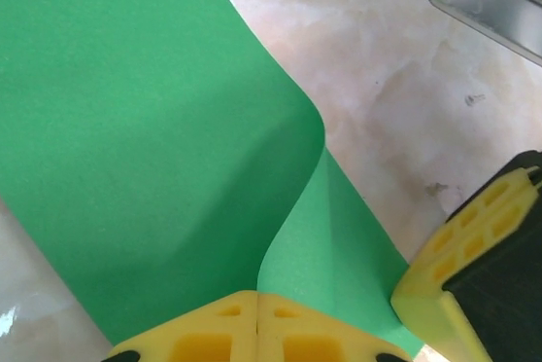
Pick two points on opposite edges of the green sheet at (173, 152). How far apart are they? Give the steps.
Real size ≈ 9.5 cm
Opposite edges: (42, 249), (283, 72)
Apparent size = √((283 − 42)² + (249 − 72)²) = 299 px
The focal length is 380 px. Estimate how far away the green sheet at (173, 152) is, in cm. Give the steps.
Depth = focal length × real size ÷ apparent size = 380 × 9.5 ÷ 299 = 12.1 cm
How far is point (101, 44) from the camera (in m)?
0.12
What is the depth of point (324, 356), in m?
0.07
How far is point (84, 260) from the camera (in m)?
0.10
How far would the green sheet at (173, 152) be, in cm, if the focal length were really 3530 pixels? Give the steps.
Depth = focal length × real size ÷ apparent size = 3530 × 9.5 ÷ 299 = 112.2 cm
